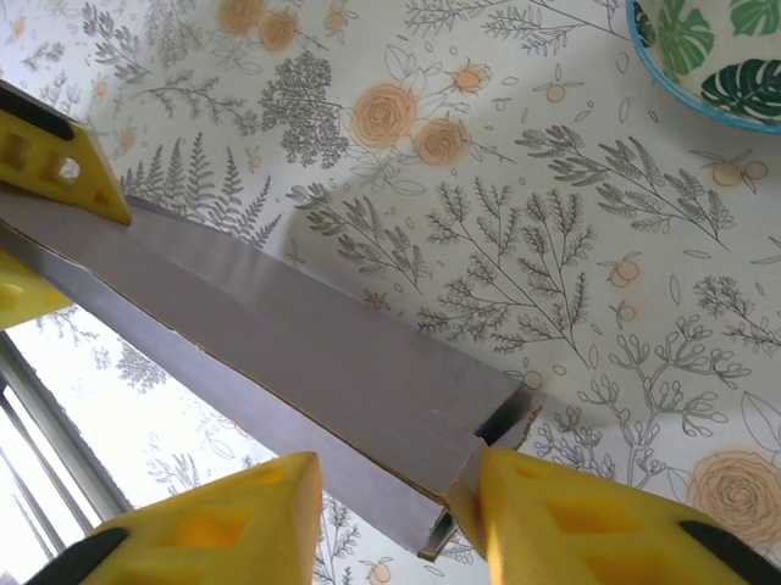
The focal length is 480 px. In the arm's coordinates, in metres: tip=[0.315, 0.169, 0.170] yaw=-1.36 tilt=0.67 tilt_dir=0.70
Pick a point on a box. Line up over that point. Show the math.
Box: pixel (272, 346)
Where the gripper would land: (409, 467)
Error right in the image ≈ -0.036 m
Error up in the image ≈ 0.026 m
Image right, in the arm's axes = (cos(yaw), sin(yaw)) = (cos(-1.36), sin(-1.36)) = (0.209, -0.978)
Image up, in the arm's axes = (-sin(yaw), cos(yaw)) = (0.978, 0.209)
Move = error right × image right + error up × image up = -0.036 × (0.209, -0.978) + 0.026 × (0.978, 0.209) = (0.018, 0.041) m
Target = tip + move = (0.315, 0.169) + (0.018, 0.041) = (0.333, 0.210) m
Length of the move = √(0.018² + 0.041²) = 0.045 m
Lined up before moving (within 0.02 m)? 0.045 ≥ 0.02, so no
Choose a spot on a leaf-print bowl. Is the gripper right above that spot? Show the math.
Leaf-print bowl: pixel (712, 51)
Where the gripper would land: (409, 467)
Error right in the image ≈ 0.102 m
Error up in the image ≈ 0.156 m
Image right, in the arm's axes = (cos(yaw), sin(yaw)) = (cos(-1.36), sin(-1.36)) = (0.209, -0.978)
Image up, in the arm's axes = (-sin(yaw), cos(yaw)) = (0.978, 0.209)
Move = error right × image right + error up × image up = 0.102 × (0.209, -0.978) + 0.156 × (0.978, 0.209) = (0.174, -0.067) m
Target = tip + move = (0.315, 0.169) + (0.174, -0.067) = (0.489, 0.102) m
Length of the move = √(0.174² + (-0.067)²) = 0.186 m
Lined up (within 0.02 m)? 0.186 ≥ 0.02, so no
